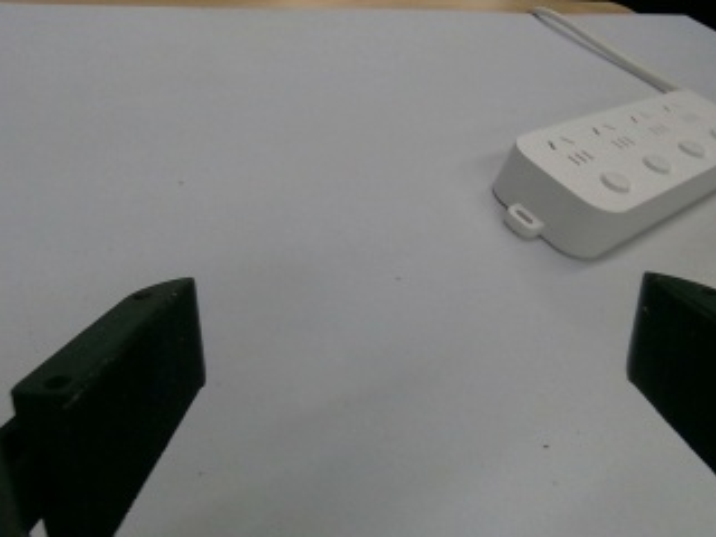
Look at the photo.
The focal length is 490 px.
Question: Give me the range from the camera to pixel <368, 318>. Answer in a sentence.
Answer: The picture puts pixel <368, 318> at a depth of 19.8 centimetres.

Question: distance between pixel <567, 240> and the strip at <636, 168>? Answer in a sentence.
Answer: The actual distance between pixel <567, 240> and the strip at <636, 168> is close to 6.2 centimetres.

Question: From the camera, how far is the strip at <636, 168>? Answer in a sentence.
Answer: The strip at <636, 168> is at a depth of 25.6 centimetres.

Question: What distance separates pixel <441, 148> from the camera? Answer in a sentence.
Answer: The distance from the camera to pixel <441, 148> is 29.6 centimetres.

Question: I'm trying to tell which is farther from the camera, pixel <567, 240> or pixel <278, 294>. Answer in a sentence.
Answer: Looking at pixel <567, 240> and pixel <278, 294>, the one further back is pixel <567, 240>.

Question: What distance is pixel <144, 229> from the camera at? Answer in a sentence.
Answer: The distance from the camera to pixel <144, 229> is 21.2 centimetres.

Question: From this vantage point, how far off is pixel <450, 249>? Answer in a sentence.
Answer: Along the camera's viewing axis, pixel <450, 249> is 23.5 centimetres out.

